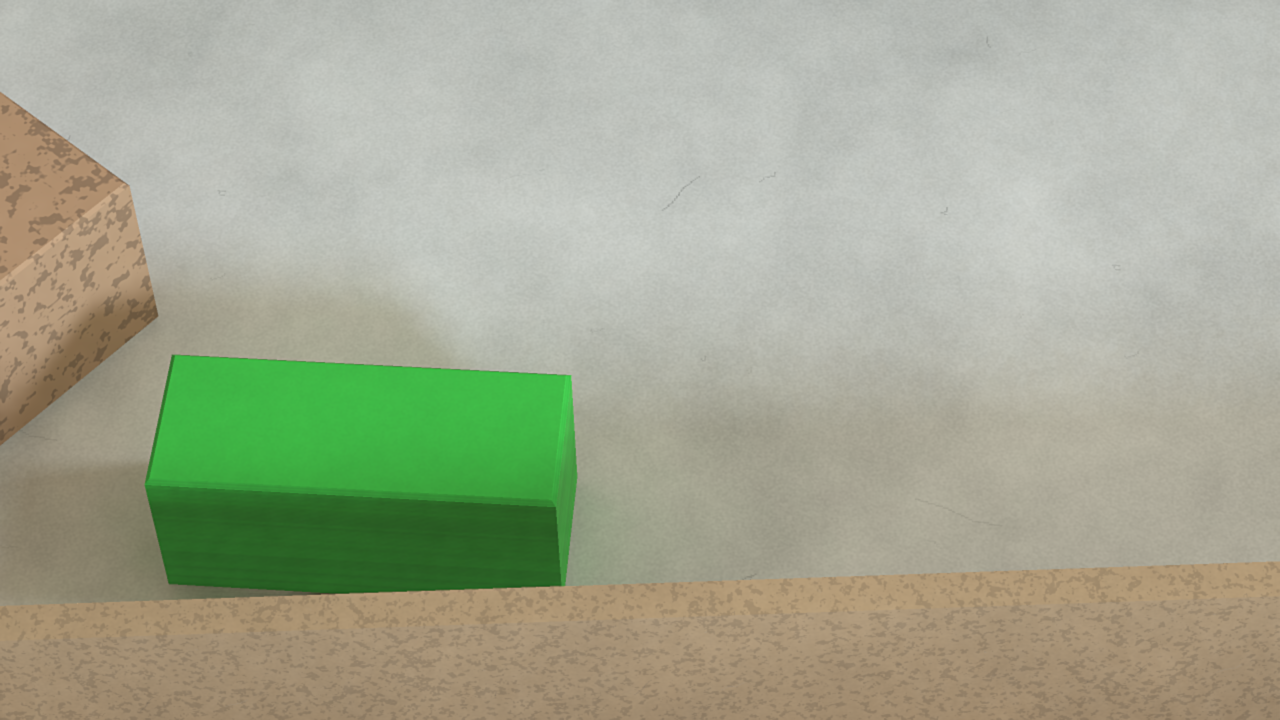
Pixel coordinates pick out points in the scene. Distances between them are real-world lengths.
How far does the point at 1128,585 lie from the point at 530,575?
0.450 feet

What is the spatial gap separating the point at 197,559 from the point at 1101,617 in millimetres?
195

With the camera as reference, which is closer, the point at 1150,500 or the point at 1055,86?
the point at 1150,500

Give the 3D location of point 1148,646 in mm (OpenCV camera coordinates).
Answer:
(94, 53, 602)

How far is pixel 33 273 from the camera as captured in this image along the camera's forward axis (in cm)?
68.3

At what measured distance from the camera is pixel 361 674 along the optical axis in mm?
602

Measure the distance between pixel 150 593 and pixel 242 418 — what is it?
48 mm

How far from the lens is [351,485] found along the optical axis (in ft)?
2.144

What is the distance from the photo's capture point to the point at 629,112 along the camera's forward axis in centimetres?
76.4

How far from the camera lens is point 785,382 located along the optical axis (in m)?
0.715

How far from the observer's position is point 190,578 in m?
0.682

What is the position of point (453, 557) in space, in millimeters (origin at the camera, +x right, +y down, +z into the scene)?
(-38, 41, 668)

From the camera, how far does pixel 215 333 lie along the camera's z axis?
0.727 m

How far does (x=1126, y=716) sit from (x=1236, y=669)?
25 mm

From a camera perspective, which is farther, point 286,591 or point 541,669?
point 286,591

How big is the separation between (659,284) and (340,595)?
16.3 cm

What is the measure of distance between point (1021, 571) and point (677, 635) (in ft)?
0.210

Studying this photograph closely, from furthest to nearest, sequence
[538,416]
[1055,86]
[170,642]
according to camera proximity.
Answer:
[1055,86] > [538,416] > [170,642]

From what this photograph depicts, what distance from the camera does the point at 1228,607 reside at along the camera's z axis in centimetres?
59.2

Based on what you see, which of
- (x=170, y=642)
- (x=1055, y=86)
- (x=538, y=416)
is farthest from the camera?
(x=1055, y=86)

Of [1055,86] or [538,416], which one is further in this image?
[1055,86]

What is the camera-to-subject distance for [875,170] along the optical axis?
752 mm

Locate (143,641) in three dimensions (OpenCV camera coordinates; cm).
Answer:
(-9.0, 5.1, 59.1)
